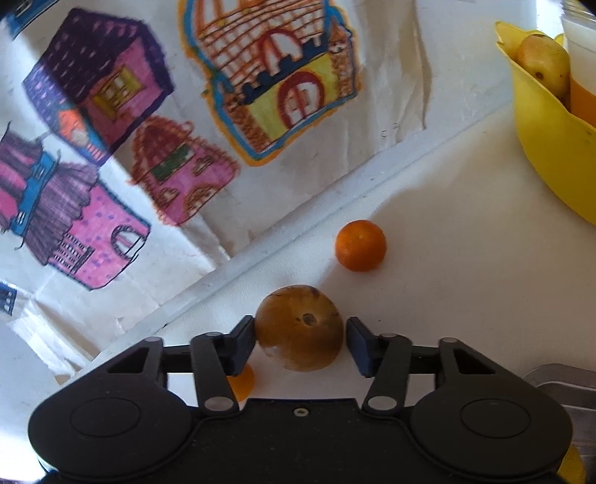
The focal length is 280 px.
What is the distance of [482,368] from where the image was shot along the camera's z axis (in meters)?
0.068

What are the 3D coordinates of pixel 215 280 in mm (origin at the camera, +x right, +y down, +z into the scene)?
(-64, 18, 201)

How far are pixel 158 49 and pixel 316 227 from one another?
6.31 inches

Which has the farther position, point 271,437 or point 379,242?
point 379,242

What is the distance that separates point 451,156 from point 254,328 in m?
0.204

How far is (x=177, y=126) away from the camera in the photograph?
0.108m

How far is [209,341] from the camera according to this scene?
91 mm

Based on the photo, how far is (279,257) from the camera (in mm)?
208

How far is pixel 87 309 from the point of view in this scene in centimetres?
15.1

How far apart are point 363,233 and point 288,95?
0.092 meters

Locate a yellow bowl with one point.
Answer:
(548, 156)

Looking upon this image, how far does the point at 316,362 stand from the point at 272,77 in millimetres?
146

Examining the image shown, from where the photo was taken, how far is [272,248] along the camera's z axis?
205 mm

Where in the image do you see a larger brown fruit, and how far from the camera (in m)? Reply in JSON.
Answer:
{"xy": [300, 328], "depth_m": 0.140}

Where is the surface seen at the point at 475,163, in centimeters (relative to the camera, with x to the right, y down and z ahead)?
(14.5, -7.8, 19.0)

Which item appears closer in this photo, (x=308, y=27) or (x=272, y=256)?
(x=308, y=27)

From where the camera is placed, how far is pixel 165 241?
14.9 cm

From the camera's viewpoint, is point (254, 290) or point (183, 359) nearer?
point (183, 359)

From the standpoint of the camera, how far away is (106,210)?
0.389 ft
